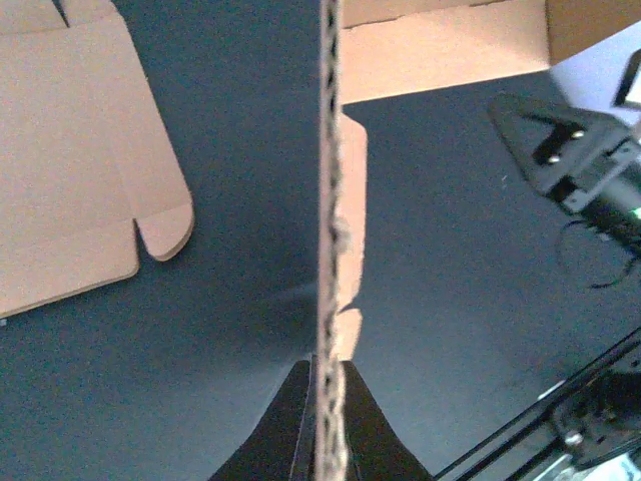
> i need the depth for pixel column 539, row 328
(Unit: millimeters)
491 millimeters
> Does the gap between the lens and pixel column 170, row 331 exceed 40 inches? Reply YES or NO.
NO
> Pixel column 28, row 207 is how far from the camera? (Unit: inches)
14.9 inches
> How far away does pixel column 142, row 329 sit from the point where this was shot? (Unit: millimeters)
375 millimeters
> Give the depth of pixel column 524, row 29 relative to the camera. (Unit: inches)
12.5 inches
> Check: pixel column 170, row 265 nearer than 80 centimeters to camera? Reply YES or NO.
YES
